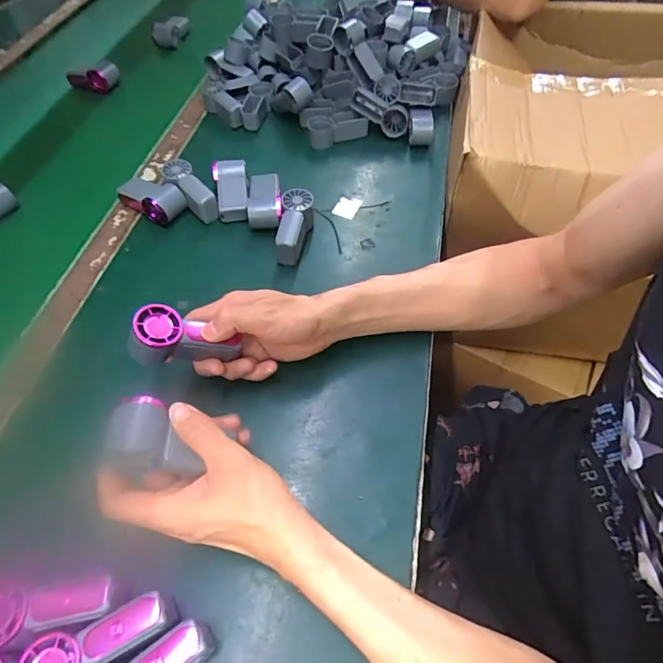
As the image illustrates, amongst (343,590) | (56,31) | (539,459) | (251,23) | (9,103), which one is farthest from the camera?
(56,31)

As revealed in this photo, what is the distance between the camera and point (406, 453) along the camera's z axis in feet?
1.346

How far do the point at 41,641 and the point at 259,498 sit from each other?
6.59 inches

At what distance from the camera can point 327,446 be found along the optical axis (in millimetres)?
415

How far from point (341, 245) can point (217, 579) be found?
0.385 m

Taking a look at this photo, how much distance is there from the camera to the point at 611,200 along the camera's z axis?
0.345m

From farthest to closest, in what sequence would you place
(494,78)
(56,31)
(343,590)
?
(56,31), (494,78), (343,590)

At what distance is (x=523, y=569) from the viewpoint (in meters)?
0.390

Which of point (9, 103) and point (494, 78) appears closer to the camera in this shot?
point (494, 78)

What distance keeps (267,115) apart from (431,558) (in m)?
0.661

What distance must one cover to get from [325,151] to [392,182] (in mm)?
126

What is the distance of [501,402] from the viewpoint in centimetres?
52.1

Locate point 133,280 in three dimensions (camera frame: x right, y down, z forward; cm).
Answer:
(-23.4, -6.0, 52.3)

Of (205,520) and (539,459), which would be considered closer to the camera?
(205,520)

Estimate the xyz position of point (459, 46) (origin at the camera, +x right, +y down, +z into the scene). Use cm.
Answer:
(23.6, -52.6, 81.3)

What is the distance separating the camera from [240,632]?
333 millimetres

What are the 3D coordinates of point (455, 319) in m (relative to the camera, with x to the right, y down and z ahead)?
(0.130, -0.013, 0.458)

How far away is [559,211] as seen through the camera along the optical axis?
560 millimetres

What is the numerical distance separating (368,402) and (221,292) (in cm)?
22.4

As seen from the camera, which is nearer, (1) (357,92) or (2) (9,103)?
(1) (357,92)

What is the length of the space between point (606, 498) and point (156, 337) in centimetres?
38.2

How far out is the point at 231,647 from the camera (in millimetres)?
329

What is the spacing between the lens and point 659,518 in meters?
0.246
